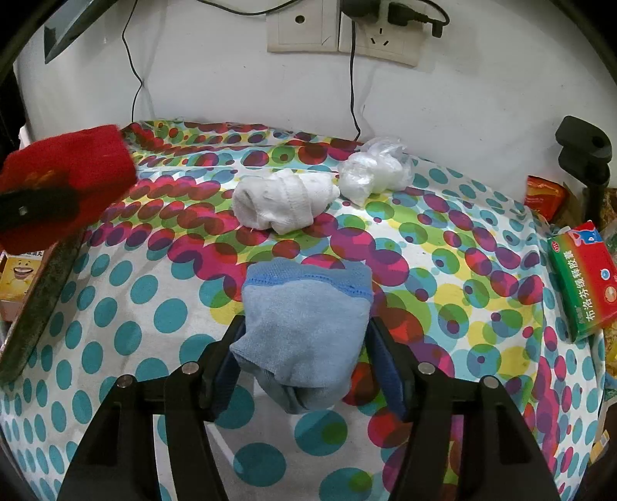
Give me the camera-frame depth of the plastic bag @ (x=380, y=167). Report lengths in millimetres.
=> 175 millimetres
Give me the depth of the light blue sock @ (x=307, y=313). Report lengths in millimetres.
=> 91 millimetres
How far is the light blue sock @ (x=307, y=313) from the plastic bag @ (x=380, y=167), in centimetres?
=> 14.1 centimetres
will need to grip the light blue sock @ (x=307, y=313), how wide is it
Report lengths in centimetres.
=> 4.8 centimetres
